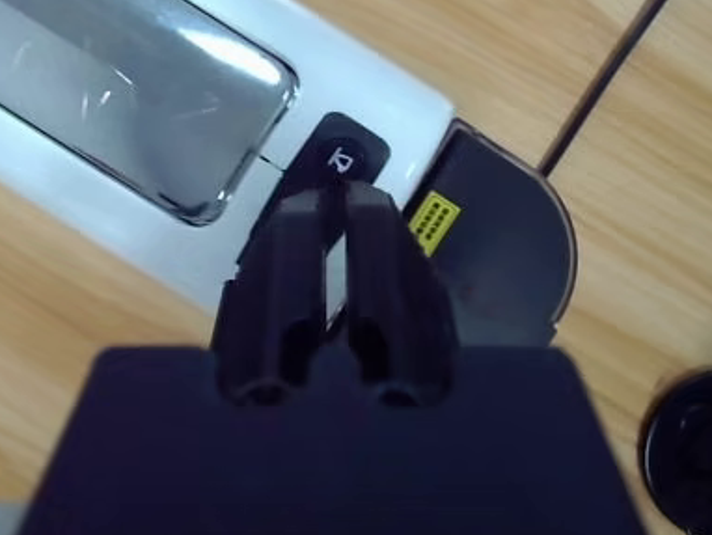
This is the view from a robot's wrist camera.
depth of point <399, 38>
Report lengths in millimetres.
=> Depth: 355 millimetres.
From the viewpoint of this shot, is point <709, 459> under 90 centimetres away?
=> yes
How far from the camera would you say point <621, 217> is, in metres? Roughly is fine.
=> I'd estimate 0.37 metres.
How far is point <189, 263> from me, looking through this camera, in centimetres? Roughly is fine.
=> The depth is 15 centimetres.
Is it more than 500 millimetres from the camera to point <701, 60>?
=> no
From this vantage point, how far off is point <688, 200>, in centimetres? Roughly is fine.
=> 37 centimetres.
